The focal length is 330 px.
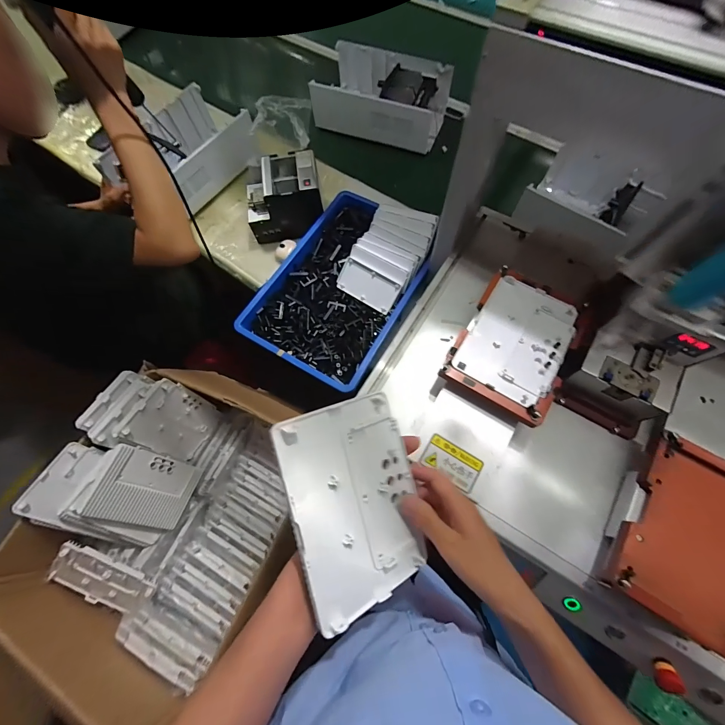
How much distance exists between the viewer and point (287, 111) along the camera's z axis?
793 millimetres

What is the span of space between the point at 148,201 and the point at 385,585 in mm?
705

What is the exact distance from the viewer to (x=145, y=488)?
2.165 feet

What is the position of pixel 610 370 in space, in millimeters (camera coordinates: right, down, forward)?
(349, 11, 470)

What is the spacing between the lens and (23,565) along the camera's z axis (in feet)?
1.988

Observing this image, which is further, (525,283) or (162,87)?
(162,87)

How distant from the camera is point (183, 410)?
0.709 metres

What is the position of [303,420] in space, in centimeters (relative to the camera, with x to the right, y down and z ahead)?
(-5.4, 5.2, 30.2)

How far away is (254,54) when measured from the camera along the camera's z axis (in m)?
1.314

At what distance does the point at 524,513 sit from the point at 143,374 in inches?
28.95

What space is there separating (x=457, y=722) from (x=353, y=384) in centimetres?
47.5

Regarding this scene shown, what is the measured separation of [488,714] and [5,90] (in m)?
1.001

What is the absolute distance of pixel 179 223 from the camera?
0.642 meters

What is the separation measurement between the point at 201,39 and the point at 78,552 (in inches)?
64.93

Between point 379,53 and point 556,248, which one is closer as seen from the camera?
point 556,248

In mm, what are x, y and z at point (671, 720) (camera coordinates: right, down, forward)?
(579, 672, 625)

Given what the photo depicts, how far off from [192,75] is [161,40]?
0.129m

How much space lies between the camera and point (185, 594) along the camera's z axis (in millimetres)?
662

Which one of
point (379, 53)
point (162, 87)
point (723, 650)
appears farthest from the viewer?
point (162, 87)

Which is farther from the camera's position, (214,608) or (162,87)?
(162,87)

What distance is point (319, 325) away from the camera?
720 millimetres

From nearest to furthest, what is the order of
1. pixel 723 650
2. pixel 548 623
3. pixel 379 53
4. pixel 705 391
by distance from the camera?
pixel 548 623, pixel 723 650, pixel 705 391, pixel 379 53

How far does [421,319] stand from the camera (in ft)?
1.972
